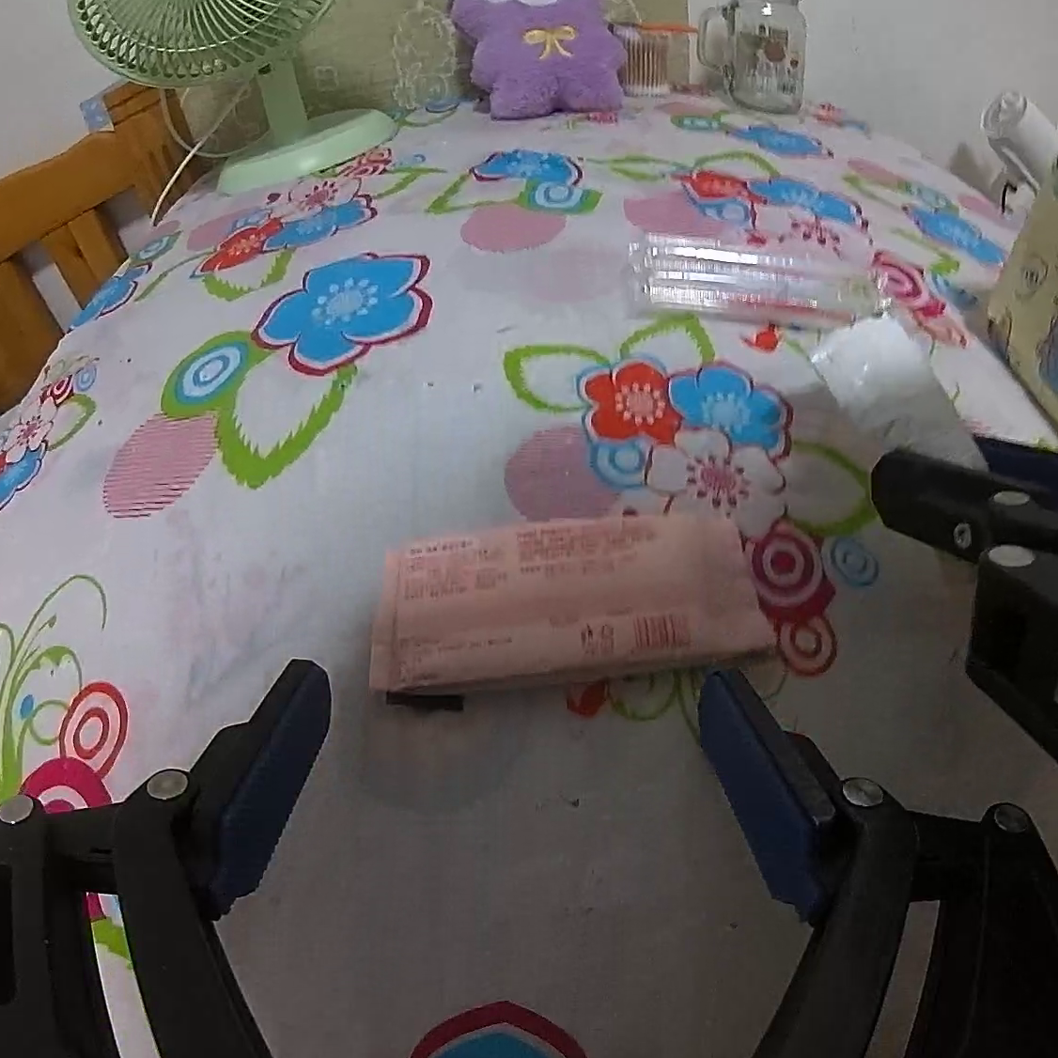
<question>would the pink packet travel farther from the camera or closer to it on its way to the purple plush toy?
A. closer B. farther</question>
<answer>B.</answer>
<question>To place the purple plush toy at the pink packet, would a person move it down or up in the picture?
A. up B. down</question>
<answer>B.</answer>
